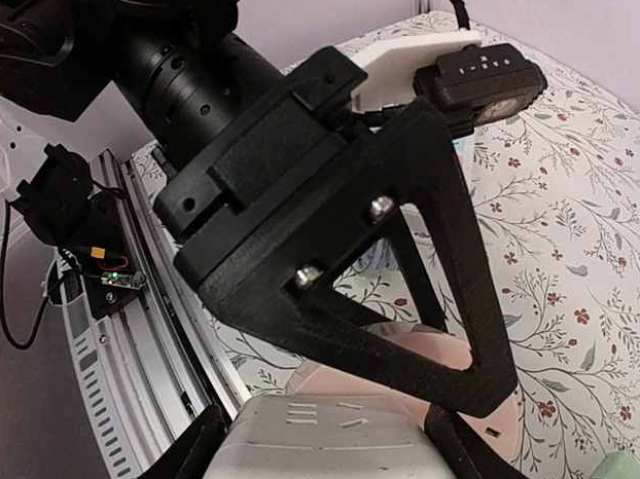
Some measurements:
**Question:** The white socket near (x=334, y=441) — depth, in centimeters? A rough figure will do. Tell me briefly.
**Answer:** Seen from the camera, the white socket near (x=334, y=441) lies at a depth of 7 cm.

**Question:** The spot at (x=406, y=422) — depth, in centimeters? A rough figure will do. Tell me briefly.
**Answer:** Seen from the camera, the spot at (x=406, y=422) lies at a depth of 8 cm.

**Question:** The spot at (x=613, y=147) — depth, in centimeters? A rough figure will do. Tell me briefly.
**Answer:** Seen from the camera, the spot at (x=613, y=147) lies at a depth of 36 cm.

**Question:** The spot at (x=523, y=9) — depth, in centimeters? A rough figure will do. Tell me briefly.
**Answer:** Seen from the camera, the spot at (x=523, y=9) lies at a depth of 48 cm.

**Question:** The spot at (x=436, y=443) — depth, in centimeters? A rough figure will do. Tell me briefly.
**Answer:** Seen from the camera, the spot at (x=436, y=443) lies at a depth of 8 cm.

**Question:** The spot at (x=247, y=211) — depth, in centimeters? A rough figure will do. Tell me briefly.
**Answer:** Seen from the camera, the spot at (x=247, y=211) lies at a depth of 7 cm.

